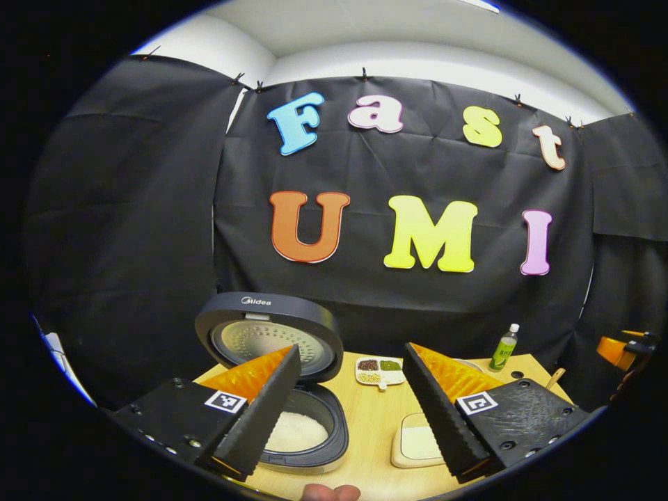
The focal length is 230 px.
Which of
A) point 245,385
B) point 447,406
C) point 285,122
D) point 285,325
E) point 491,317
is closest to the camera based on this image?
point 447,406

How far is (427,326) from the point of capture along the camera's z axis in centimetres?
71.3

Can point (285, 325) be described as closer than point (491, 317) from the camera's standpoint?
Yes

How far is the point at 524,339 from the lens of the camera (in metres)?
0.554

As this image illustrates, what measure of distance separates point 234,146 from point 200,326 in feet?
2.929

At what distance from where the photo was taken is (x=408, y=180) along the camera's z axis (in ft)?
2.422

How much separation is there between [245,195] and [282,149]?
10.32 inches

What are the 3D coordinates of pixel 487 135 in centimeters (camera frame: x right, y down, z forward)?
(60.7, -54.7, 62.8)

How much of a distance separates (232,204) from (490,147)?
1.084 m

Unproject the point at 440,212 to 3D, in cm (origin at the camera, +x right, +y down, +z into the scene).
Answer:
(37.6, -15.5, 71.1)

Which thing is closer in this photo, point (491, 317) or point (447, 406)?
point (447, 406)

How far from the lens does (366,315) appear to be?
2.460 ft

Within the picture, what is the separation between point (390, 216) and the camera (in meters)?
0.761

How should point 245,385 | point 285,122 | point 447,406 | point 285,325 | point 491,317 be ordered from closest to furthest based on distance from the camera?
point 447,406
point 245,385
point 285,325
point 491,317
point 285,122

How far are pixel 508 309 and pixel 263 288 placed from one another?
95.3 centimetres

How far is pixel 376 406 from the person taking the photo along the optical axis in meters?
0.403

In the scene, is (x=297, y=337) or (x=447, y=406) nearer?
(x=447, y=406)

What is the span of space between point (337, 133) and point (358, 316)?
2.640 ft

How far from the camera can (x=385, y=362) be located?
0.598 metres

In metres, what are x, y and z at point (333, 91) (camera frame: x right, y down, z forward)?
(-0.032, -0.819, 0.764)

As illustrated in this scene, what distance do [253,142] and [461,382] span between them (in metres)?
1.060

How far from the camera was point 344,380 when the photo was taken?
0.521 m

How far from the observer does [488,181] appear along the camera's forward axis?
657mm
